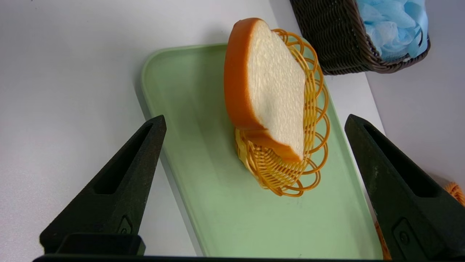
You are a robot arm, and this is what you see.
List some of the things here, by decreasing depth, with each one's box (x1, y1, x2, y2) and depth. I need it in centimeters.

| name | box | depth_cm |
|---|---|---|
| dark brown wicker basket | [290, 0, 430, 75] | 30.6 |
| orange woven object | [235, 29, 330, 197] | 25.9 |
| green tray | [142, 44, 382, 259] | 24.6 |
| bread slice | [224, 18, 306, 163] | 18.9 |

